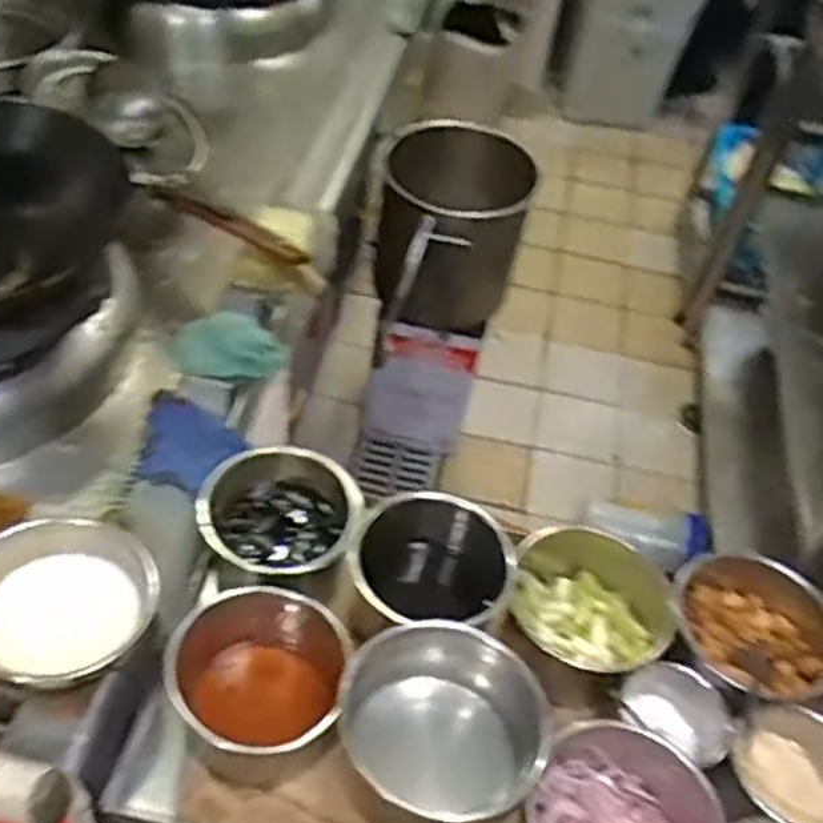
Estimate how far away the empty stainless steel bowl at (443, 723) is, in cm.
79.1
